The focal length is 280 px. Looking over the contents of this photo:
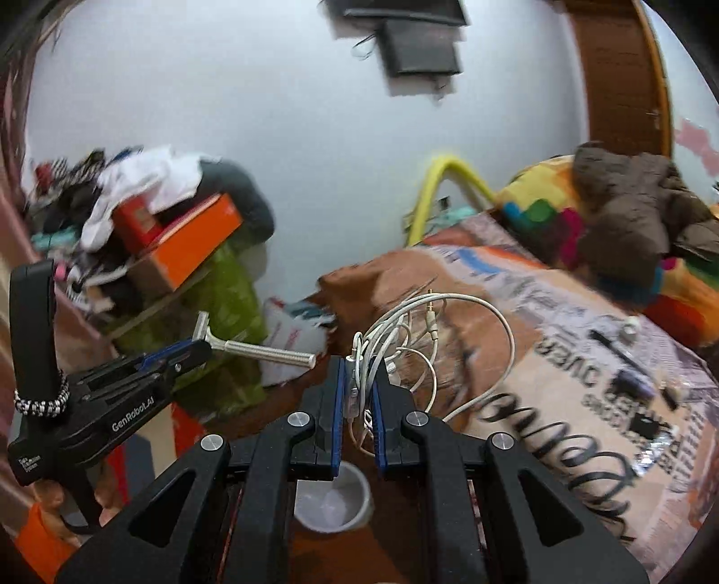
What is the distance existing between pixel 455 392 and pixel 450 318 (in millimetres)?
127

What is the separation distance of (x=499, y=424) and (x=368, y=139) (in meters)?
1.14

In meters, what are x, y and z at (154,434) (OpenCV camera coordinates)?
(-0.523, 0.365, 0.534)

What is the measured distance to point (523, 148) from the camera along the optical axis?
4.639ft

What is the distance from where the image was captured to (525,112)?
1281 mm

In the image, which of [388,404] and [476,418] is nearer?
[388,404]

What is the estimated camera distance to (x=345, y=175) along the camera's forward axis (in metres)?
1.10

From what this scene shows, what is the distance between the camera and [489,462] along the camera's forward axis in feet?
0.19

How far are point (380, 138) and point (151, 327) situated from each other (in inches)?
44.11

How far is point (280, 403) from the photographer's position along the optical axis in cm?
95.5

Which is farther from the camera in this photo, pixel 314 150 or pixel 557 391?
pixel 314 150

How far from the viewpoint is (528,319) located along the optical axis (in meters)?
0.40

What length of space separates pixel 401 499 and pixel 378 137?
4.378 ft

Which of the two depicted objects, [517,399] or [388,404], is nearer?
[388,404]

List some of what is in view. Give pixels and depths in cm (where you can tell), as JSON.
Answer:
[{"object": "tape roll", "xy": [632, 327]}, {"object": "newsprint cover", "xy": [561, 359], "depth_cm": 31.7}, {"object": "pen", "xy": [611, 346]}]

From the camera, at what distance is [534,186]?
0.66 meters

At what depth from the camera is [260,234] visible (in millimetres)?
948

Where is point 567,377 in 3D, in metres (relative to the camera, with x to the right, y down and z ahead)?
(0.307, 0.113, 0.292)
